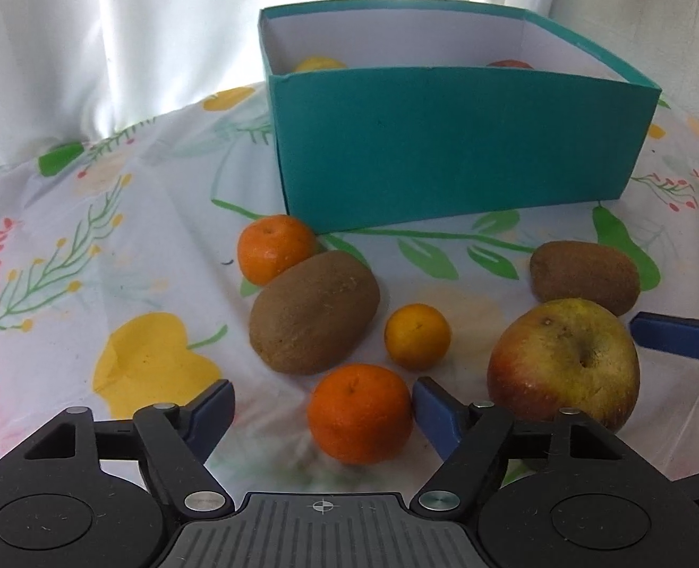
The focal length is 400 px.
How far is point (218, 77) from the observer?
0.389 m

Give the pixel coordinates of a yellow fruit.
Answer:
(317,64)

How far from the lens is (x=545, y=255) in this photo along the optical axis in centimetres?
20.2

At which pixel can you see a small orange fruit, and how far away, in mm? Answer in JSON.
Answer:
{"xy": [417, 336], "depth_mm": 174}

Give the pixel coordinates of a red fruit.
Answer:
(509, 64)

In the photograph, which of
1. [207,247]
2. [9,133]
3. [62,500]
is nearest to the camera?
[62,500]

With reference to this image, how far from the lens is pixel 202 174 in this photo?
0.974ft

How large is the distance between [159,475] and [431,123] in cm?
19.9

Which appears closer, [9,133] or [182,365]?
[182,365]

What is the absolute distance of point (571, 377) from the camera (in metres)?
0.127

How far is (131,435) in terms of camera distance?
81 millimetres

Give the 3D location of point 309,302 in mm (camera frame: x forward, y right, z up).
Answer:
(174, -17, -8)

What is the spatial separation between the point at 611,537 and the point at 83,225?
1.140ft

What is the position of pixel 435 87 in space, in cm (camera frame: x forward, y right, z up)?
(18.1, 4.5, 9.9)

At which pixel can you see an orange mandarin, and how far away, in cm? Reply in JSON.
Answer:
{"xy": [360, 420], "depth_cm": 13.8}

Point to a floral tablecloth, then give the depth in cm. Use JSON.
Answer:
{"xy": [54, 269], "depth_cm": 23.5}

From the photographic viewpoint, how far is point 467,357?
0.194 meters

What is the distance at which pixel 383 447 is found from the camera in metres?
0.141

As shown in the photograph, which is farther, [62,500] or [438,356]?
[438,356]

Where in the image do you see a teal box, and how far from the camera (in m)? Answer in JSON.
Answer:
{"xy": [458, 152], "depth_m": 0.216}

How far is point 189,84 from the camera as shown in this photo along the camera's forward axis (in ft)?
1.230

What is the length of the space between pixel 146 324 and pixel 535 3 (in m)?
0.759

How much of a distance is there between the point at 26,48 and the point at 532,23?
1.665ft
